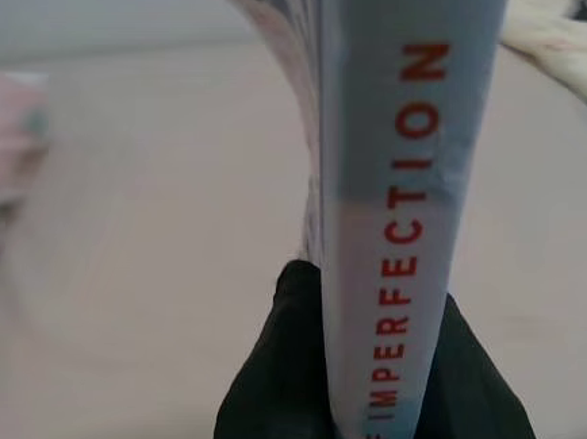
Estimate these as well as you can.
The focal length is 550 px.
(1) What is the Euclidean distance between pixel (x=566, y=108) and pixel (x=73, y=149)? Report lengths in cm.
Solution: About 74.1 centimetres.
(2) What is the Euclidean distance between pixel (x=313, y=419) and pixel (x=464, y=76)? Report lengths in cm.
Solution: About 4.1 centimetres.
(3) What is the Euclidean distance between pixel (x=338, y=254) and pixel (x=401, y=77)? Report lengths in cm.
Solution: About 1.9 centimetres.
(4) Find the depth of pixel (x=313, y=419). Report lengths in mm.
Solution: It's about 63 millimetres away.
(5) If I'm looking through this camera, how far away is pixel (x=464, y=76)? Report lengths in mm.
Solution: Close to 49 millimetres.
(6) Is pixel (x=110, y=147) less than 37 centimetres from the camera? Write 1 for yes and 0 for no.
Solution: 0
